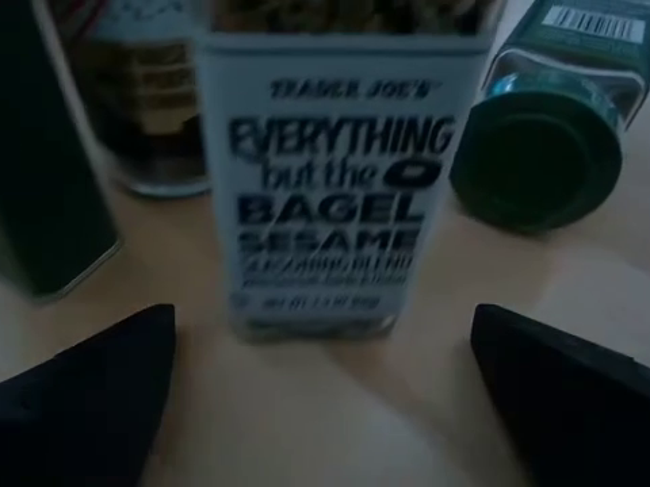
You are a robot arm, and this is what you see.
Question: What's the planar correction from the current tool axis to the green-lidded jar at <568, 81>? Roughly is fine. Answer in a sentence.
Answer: To line the gripper up with the green-lidded jar at <568, 81> in its own frame, it should move 6 centimetres right and 6 centimetres up.

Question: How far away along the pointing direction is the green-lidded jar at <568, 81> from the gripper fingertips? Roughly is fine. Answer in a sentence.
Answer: The fingertips would come level with the green-lidded jar at <568, 81> after a forward move of 3 centimetres.

